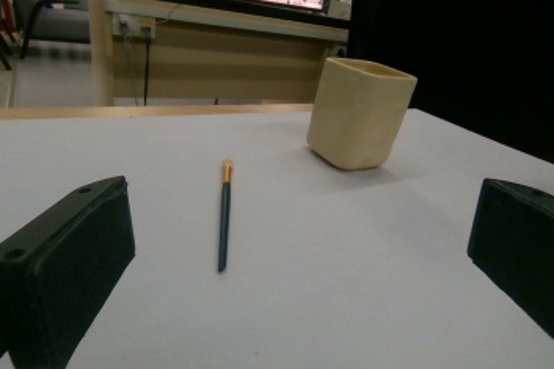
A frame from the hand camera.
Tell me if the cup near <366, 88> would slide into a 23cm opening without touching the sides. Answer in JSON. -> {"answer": true}
